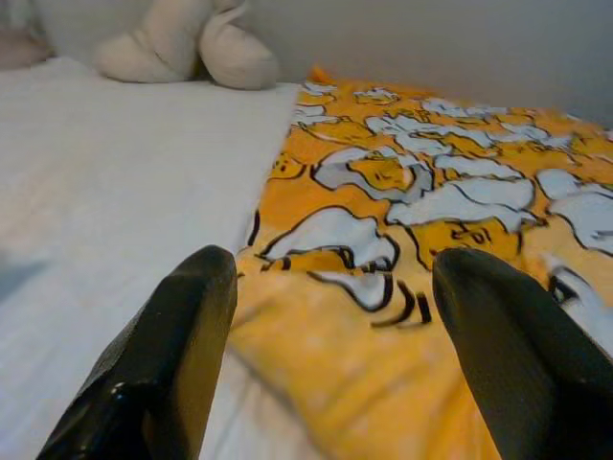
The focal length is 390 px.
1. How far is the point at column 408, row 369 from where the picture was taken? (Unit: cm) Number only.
21.4
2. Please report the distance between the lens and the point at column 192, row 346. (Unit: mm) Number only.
65
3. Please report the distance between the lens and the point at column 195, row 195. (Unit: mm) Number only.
469
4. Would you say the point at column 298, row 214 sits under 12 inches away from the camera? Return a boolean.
False
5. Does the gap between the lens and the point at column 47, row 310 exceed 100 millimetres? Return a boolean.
True
